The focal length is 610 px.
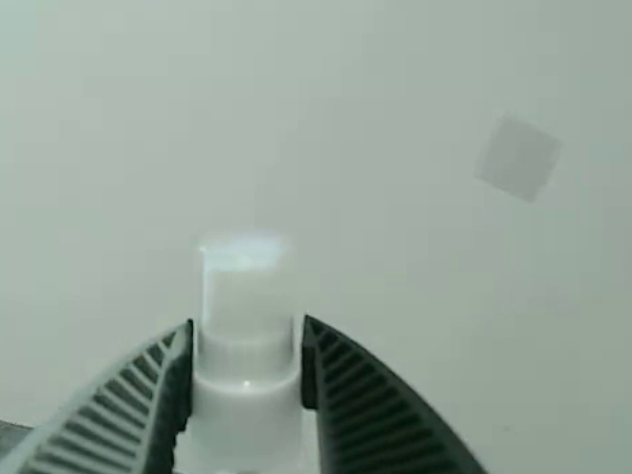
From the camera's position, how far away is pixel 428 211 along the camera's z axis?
20.24 inches

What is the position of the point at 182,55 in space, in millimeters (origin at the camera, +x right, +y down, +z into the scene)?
(-104, -142, 471)

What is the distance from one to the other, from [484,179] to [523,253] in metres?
0.073

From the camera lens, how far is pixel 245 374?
12.7cm

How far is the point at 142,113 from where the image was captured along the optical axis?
0.479 metres

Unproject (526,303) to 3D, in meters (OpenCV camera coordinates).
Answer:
(0.180, 0.057, 0.541)

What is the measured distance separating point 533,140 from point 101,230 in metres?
0.360

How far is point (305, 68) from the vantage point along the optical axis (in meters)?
0.479

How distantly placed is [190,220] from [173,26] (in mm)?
154

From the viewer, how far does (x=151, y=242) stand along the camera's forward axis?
505 mm

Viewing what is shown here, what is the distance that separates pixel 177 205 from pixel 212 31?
0.141 meters

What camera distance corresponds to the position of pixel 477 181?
20.11 inches

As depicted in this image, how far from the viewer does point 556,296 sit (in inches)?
21.30

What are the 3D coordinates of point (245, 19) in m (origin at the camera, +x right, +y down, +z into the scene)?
(-0.054, -0.167, 0.468)

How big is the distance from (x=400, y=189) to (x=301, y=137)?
0.092 m

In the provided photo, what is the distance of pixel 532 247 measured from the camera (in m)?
0.529

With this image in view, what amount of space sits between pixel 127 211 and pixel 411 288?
0.248 meters

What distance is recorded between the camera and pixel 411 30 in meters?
0.478
